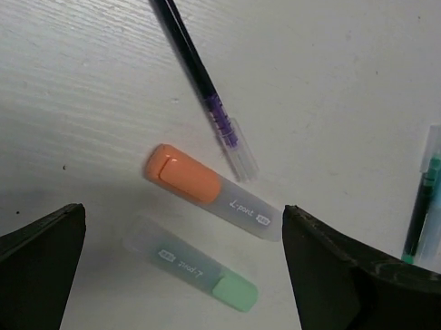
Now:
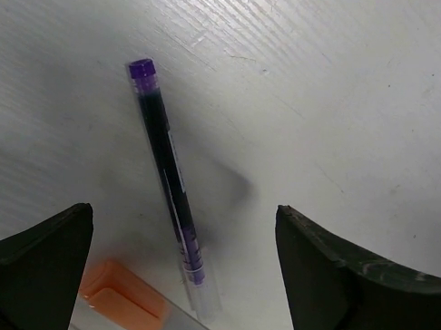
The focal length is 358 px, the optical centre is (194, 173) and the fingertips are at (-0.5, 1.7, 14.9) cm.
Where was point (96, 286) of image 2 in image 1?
[161, 164]
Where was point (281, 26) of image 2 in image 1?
out of view
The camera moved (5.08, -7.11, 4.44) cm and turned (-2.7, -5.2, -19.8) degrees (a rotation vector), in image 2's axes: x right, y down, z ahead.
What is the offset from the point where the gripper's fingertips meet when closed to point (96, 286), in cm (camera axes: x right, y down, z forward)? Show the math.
Same point in image 1: (161, 164)
Lens distortion: small
With the camera's turn undone = (161, 164) rotated by (2.7, 5.2, 19.8) degrees = (201, 142)
Disparity in y = 142 - 286 = -144 px
Pixels from centre = 142 - 173 = -31 px
Depth = (focal length · move down - pixels from centre · move ahead) / disparity = (358 · (-7.11) - (-31) · 4.44) / (-144) = (-2545.38 - (-137.64)) / (-144) = -2407.74 / (-144) = 16.7 cm
Right of the camera = (x - centre x) · depth / focal length = (96 - 194) · 16.7 / 358 = -4.6 cm
Down from the camera = (y - centre y) · depth / focal length = (286 - 173) · 16.7 / 358 = 5.3 cm
From the fingertips = (right, down, depth) - fingertips = (-4.6, 5.3, 16.7) - (-0.5, 1.7, 14.9) = (-4.1, 3.6, 1.8) cm
If I closed now, would that point be between the fingertips? no
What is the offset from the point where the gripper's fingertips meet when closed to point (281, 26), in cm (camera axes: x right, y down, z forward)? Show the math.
Same point in image 1: out of view, so can't triangulate
Depth ≈ 14.1 cm
Right of the camera = (x - centre x) · depth / focal length = (281 - 194) · 14.1 / 358 = 3.4 cm
Down from the camera = (y - centre y) · depth / focal length = (26 - 173) · 14.1 / 358 = -5.8 cm
From the fingertips = (right, down, depth) - fingertips = (3.4, -5.8, 14.1) - (-0.5, 1.7, 14.9) = (3.9, -7.5, -0.8) cm
If I closed now, would that point be between the fingertips? no
